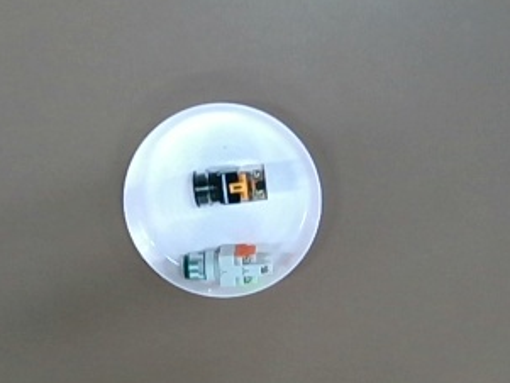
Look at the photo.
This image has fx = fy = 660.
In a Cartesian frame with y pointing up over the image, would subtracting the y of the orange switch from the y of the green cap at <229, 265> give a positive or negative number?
Negative.
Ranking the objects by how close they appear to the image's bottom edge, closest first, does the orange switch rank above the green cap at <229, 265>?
No.
